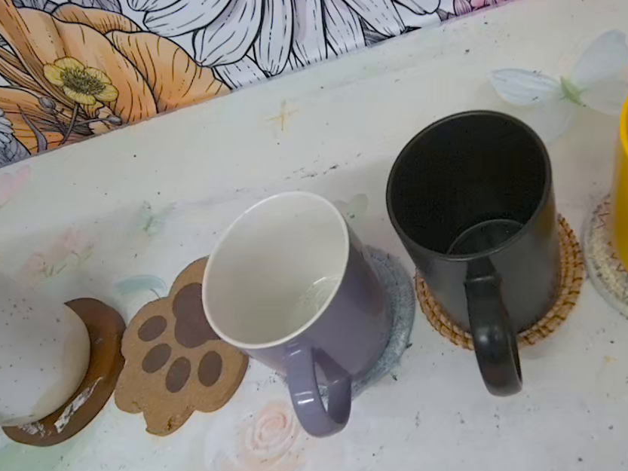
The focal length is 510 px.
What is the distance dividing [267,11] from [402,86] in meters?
0.153

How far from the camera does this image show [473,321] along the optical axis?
0.218 m

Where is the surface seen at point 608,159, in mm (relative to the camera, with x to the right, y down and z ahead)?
(200, -48, 315)

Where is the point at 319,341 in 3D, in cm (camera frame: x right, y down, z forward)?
(0.5, 5.1, 25.8)

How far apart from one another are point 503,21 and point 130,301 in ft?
1.260

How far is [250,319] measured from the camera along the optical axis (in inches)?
11.94

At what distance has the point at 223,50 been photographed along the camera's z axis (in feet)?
1.769

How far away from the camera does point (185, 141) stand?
20.95 inches

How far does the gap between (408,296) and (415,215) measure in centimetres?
7.4

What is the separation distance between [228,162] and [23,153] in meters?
0.332

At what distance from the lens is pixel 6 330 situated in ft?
1.184

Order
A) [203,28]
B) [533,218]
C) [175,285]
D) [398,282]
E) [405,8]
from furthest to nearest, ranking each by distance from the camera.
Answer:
[203,28] > [405,8] > [175,285] > [398,282] > [533,218]

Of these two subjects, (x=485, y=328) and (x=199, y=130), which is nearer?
(x=485, y=328)

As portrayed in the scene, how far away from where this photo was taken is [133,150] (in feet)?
1.845

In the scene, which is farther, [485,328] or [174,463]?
[174,463]

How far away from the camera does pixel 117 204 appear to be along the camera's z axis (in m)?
0.530

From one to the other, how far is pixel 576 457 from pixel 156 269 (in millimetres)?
353

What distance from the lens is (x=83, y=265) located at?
0.504m

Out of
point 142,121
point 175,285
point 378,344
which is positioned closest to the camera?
point 378,344

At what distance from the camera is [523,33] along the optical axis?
40.5 centimetres

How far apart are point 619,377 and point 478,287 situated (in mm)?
107

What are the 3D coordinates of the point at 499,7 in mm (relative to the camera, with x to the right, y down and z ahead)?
(165, -186, 433)

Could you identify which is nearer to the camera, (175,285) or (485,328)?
(485,328)
